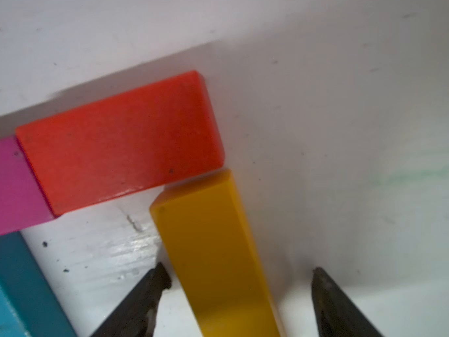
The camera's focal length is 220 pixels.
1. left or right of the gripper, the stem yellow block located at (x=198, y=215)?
left
